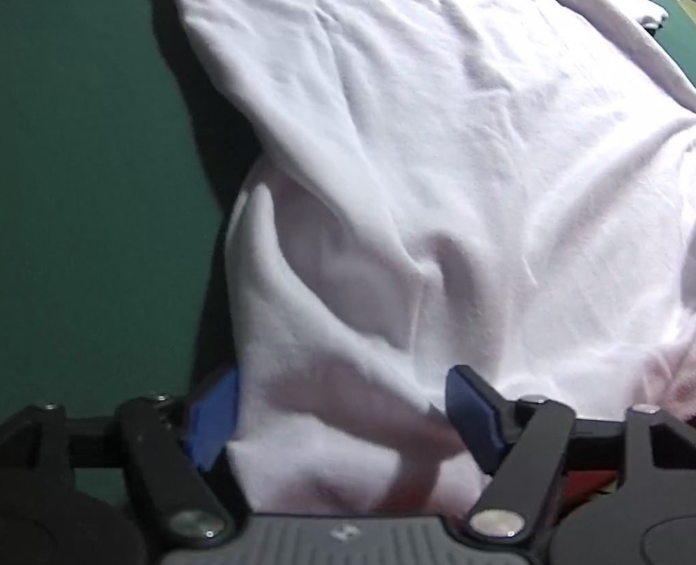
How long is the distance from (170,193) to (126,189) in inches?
0.76

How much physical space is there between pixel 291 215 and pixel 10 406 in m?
0.13

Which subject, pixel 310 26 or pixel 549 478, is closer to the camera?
pixel 549 478

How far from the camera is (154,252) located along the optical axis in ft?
0.62

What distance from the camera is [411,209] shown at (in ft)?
0.70

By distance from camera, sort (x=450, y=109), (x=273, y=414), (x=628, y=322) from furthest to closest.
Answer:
(x=450, y=109)
(x=628, y=322)
(x=273, y=414)

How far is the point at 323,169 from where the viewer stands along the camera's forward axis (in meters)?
0.19

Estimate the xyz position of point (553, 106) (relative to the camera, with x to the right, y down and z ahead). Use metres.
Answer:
(0.133, -0.112, 0.298)

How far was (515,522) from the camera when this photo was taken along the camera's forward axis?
0.06 meters

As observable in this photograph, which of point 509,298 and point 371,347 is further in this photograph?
point 509,298

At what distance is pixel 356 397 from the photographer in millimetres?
159

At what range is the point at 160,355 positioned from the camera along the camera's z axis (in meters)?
0.17

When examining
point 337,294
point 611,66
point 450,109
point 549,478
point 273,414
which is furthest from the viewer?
point 611,66

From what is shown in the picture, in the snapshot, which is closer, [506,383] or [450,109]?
[506,383]

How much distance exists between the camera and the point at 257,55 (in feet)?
0.78

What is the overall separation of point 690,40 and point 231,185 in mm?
588

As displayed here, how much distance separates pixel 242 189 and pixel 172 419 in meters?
0.12

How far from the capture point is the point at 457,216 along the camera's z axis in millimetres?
217

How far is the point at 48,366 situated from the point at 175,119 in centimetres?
12.4

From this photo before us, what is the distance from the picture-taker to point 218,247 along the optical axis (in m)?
0.20

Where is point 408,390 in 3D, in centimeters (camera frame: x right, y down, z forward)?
(1.9, 3.5, 16.1)

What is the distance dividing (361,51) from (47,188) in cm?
17.9

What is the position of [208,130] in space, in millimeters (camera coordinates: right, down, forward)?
(-64, -69, 220)
